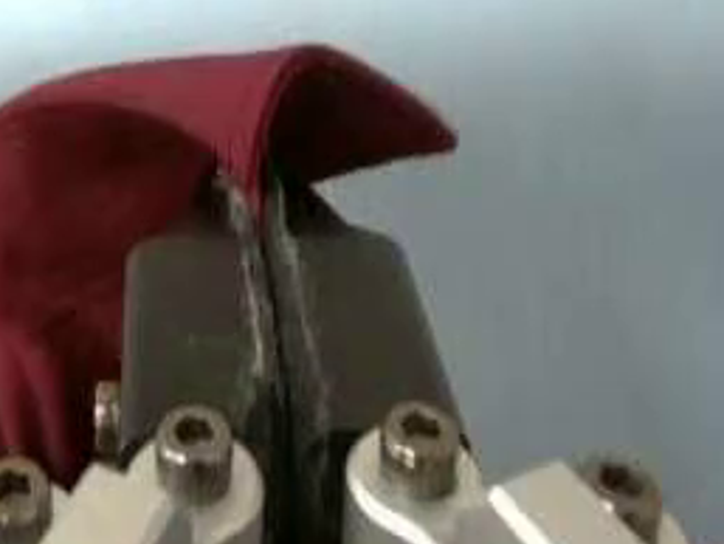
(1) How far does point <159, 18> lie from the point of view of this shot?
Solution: 47.8 centimetres.
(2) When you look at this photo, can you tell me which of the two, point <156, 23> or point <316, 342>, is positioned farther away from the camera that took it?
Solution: Point <156, 23>.
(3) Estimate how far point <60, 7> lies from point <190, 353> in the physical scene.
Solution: 43.9 centimetres.
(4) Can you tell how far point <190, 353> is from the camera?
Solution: 10.3 centimetres.
